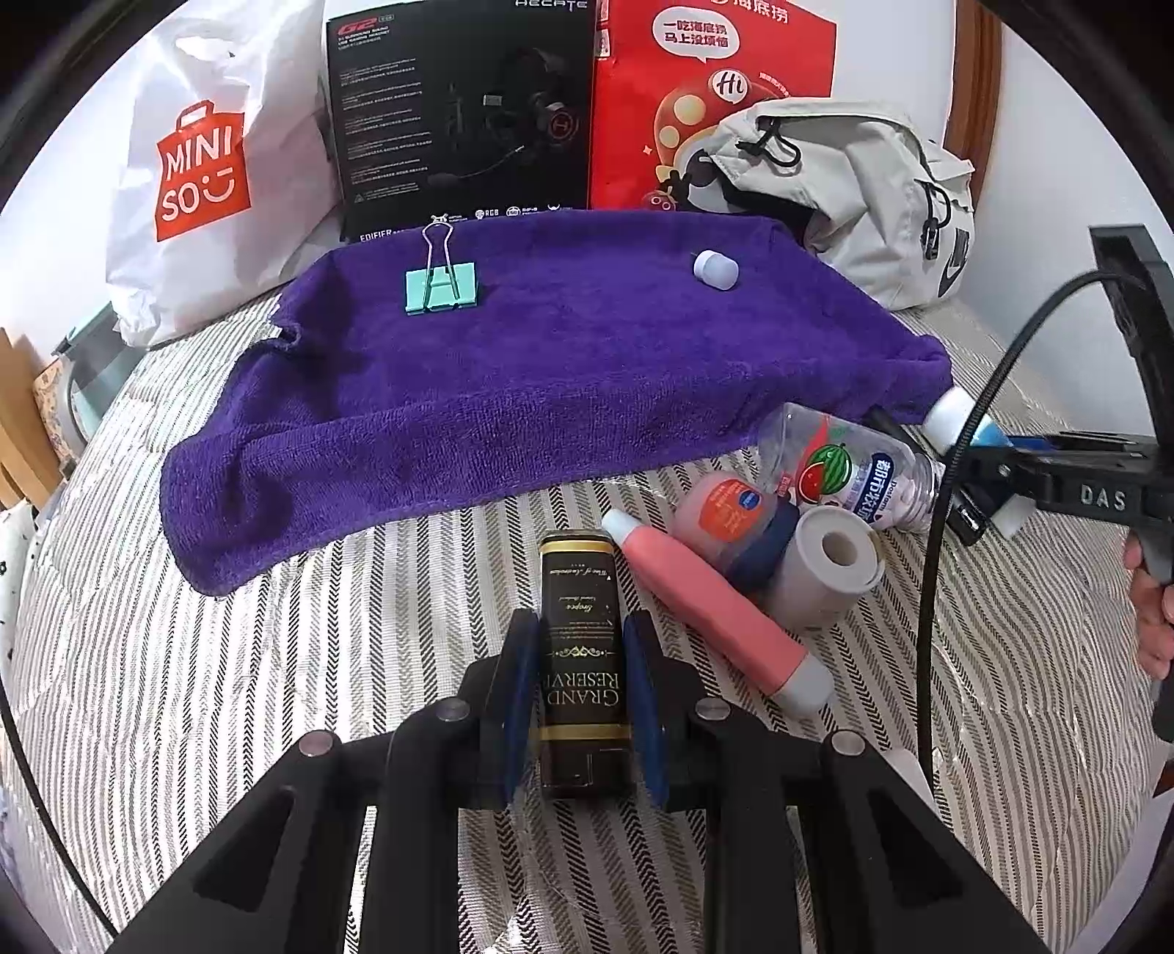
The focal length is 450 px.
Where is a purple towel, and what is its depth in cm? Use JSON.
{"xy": [514, 368], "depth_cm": 19.8}
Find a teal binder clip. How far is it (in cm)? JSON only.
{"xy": [441, 287], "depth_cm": 22.7}
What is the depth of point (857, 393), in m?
0.17
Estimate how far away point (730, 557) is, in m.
0.13
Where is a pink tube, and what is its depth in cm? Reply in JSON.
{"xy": [712, 610], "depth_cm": 12.1}
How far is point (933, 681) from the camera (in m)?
0.11
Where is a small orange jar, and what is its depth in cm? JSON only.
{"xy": [731, 514], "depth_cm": 13.2}
